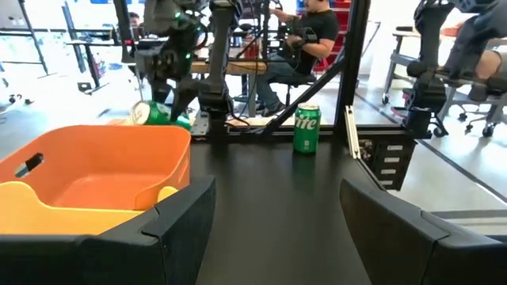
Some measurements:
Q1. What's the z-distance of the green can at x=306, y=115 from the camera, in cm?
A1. 63.2 centimetres

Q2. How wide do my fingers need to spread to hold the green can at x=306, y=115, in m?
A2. 0.062 metres

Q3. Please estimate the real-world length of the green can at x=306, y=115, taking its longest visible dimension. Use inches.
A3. 5.1 inches

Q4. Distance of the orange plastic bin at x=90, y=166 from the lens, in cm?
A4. 53.7 centimetres

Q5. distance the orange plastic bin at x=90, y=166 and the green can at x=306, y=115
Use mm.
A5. 498 millimetres

